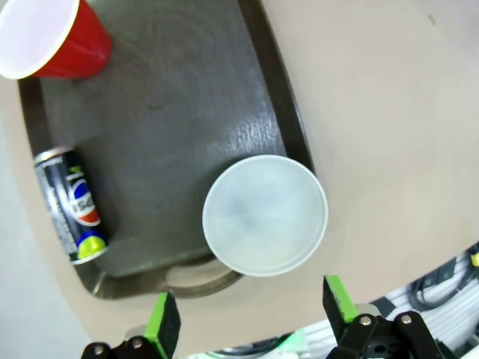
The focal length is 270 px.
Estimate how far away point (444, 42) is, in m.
0.307
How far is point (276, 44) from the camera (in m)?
0.270
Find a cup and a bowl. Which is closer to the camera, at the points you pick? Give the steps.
Cup: at (52, 37), depth ~ 14.9 cm
Bowl: at (265, 215), depth ~ 28.9 cm
Depths: 14.9 < 28.9
Closer: cup
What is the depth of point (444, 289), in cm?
52.7
